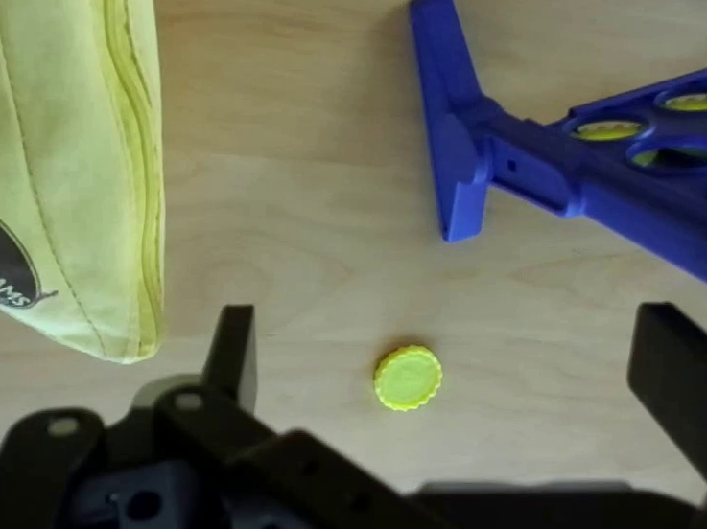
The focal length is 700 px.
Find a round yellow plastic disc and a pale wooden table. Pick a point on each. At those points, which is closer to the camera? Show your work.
Round yellow plastic disc: at (408, 378), depth ≈ 31.7 cm
Pale wooden table: at (293, 134), depth ≈ 26.4 cm
Compare the depths: 26.4 < 31.7
Closer: pale wooden table
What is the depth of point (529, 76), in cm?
28.1
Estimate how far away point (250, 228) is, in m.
0.274
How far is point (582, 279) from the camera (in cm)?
33.2
